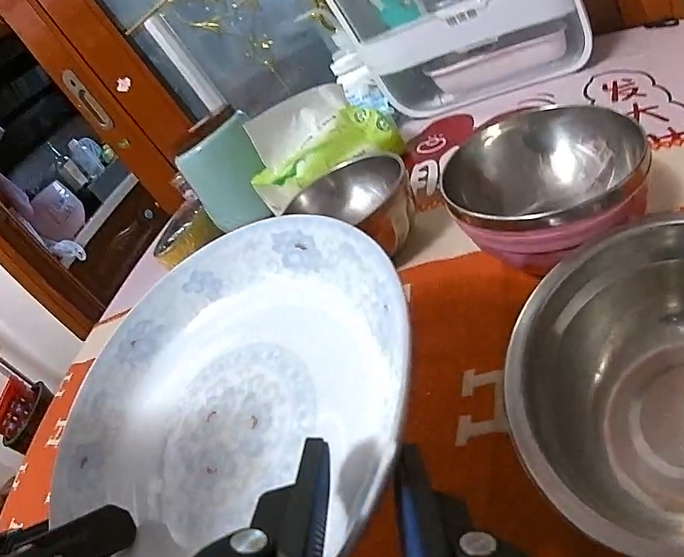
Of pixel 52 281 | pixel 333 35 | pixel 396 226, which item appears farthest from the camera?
pixel 52 281

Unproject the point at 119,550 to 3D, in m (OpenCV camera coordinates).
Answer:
(-0.092, 0.106, 0.145)

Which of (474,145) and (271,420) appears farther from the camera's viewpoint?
(474,145)

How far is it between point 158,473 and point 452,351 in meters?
0.166

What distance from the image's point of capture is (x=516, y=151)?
26.2cm

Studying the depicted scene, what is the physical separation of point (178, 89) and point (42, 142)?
156.4 cm

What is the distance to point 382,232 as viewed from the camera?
30.5 centimetres

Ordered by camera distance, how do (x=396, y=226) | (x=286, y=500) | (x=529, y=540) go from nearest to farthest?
(x=286, y=500), (x=529, y=540), (x=396, y=226)

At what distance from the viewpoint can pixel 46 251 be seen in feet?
3.898

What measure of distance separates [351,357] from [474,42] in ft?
1.313

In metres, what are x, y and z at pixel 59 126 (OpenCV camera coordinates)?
(-1.365, -0.779, 1.848)

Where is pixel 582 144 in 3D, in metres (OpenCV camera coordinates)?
(0.140, -0.083, 0.237)

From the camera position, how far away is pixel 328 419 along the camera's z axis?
143mm

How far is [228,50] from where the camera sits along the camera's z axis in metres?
0.670

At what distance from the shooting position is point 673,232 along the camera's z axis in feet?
0.539

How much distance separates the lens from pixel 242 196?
503 mm

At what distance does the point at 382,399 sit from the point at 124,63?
787 mm

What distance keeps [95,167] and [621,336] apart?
1836 millimetres

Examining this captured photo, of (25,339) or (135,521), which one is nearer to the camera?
(135,521)

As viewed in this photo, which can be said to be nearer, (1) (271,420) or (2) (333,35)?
(1) (271,420)

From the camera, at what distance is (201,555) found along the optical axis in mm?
69

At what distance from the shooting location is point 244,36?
65.0cm

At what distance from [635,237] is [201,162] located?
1.414ft
